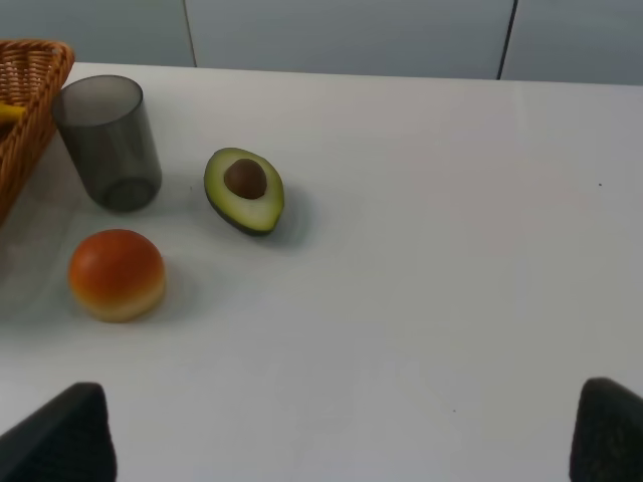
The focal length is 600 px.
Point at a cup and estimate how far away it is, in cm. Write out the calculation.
Pixel: (109, 141)
Opposite edges: (91, 76), (124, 211)
Size in pixels = √((124 − 91)² + (211 − 76)²) = 139 px
True size ≈ 8.7 cm
Distance from the camera = focal length × true size / size in pixels = 600 × 8.7 / 139 = 37.6 cm
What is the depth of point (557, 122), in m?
0.47
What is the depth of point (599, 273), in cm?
36.7
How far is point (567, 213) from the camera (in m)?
0.40
